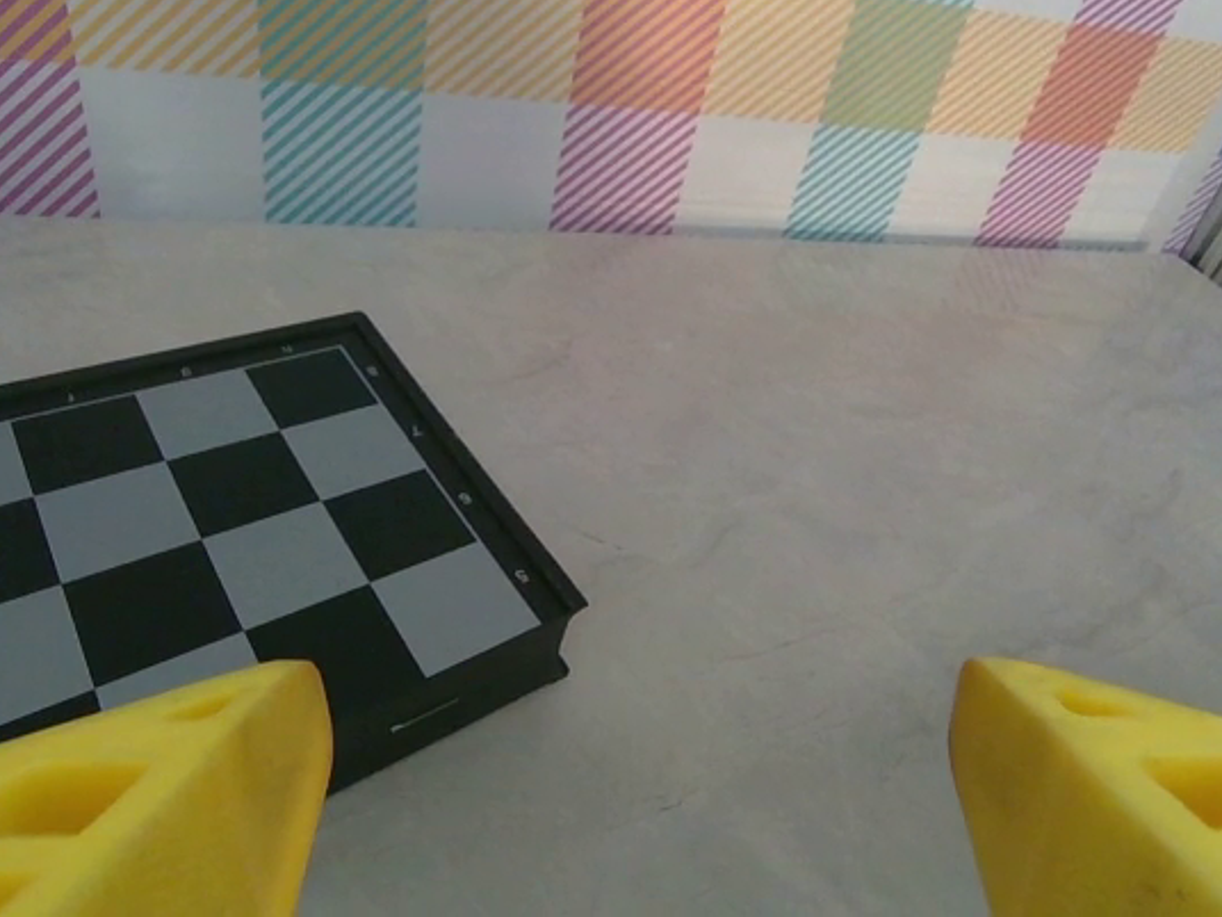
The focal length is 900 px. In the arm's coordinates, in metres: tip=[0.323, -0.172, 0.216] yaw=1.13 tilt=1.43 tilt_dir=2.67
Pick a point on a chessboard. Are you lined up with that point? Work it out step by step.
Chessboard: pixel (190, 530)
Spot straight below the gripper: below the picture
Offset right in the picture: about -0.115 m
Offset up in the picture: about 0.154 m
Picture right, in the arm's axes = (cos(yaw), sin(yaw)) = (cos(1.13), sin(1.13)) = (0.427, 0.904)
Picture up, in the arm's axes = (-sin(yaw), cos(yaw)) = (-0.904, 0.427)
Move = offset right * picture right + offset up * picture up = -0.115 * (0.427, 0.904) + 0.154 * (-0.904, 0.427) = (-0.188, -0.038) m
Goal = tip + move = (0.323, -0.172) + (-0.188, -0.038) = (0.135, -0.210) m
Length of the move = sqrt((-0.188)^2 + (-0.038)^2) = 0.192 m
Lined up (within 0.02 m)? 0.192 >= 0.02, so no
